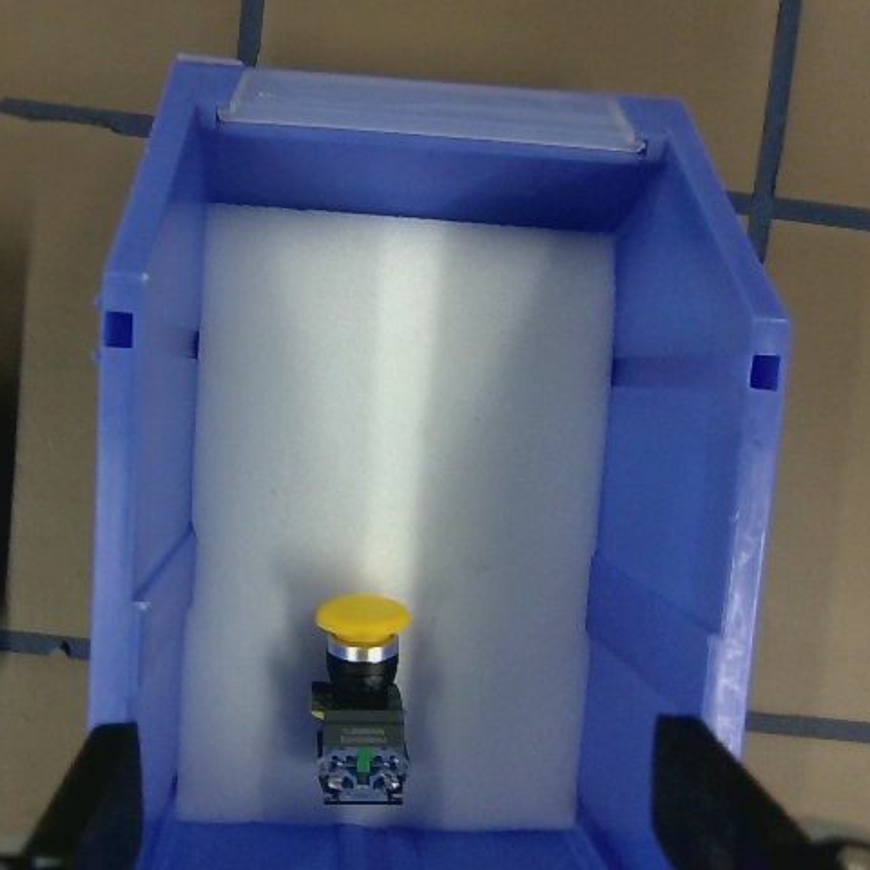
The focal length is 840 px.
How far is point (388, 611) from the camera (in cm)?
35.0
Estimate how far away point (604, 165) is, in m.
0.318
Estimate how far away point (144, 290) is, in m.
0.247
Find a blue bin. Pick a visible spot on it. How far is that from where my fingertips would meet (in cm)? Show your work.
Where the fingertips would meet: at (391, 738), depth ≈ 16.0 cm
Blue bin: at (247, 136), depth ≈ 31.3 cm
Ahead = object depth − fingertip depth = 31.3 − 16.0 = 15.3 cm
Right of the fingertips ≈ -4.2 cm
Down from the fingertips ≈ -16.8 cm
Distance = √(ahead² + right² + down²) = √(15.3² + (-4.2)² + (-16.8)²) = 23.1 cm
